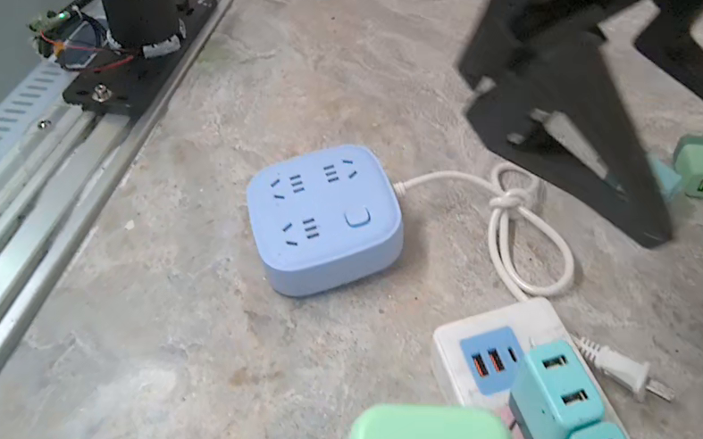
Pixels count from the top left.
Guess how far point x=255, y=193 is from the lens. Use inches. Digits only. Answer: 17.3
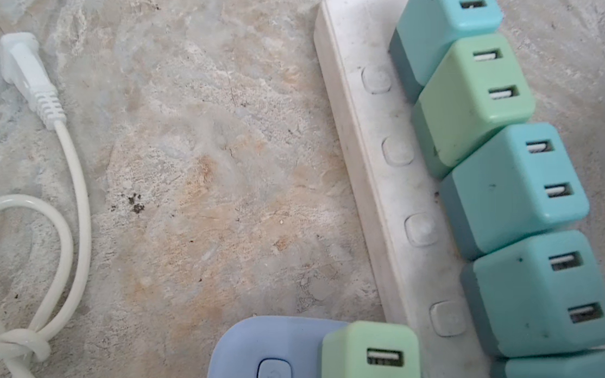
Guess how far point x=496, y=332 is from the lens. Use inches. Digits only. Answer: 6.1
